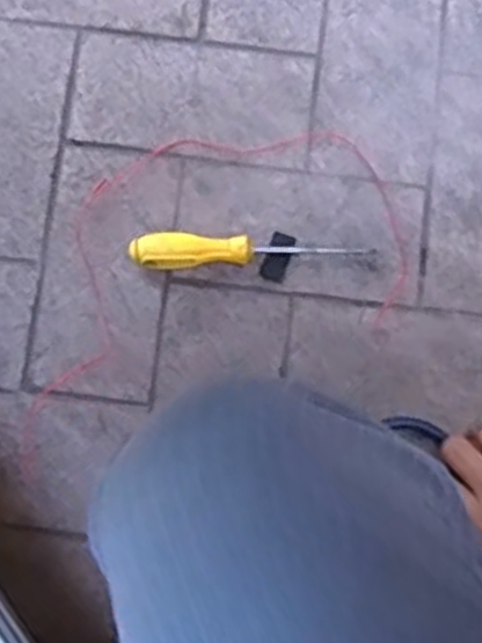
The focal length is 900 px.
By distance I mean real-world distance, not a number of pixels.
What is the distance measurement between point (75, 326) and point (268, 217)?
17.6 centimetres

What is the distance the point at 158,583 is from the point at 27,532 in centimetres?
37.6

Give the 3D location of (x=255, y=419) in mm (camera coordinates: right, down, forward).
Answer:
(6, 38, 356)

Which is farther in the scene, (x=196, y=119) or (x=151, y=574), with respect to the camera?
(x=196, y=119)

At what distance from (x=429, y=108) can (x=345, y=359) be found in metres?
0.22

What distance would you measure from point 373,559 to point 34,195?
47.9 centimetres

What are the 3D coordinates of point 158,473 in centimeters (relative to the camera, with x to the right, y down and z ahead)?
(-3.2, 5.8, 35.1)

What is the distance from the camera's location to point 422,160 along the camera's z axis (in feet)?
2.37

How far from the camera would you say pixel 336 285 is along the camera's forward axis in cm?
71.3

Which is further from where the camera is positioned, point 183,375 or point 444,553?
point 183,375

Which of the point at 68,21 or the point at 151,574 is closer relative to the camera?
the point at 151,574

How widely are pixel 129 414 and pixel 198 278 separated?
119 mm

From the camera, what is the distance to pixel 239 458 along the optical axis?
1.148ft

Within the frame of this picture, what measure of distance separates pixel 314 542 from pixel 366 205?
1.389ft

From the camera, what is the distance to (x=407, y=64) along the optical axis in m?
0.73

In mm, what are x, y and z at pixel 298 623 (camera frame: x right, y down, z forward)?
(21, 109, 334)

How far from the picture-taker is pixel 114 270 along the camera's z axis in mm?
719

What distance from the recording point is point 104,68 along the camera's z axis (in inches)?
29.02

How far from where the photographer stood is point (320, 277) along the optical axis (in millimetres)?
712

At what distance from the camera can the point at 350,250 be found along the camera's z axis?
0.72 m

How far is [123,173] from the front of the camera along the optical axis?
2.384ft
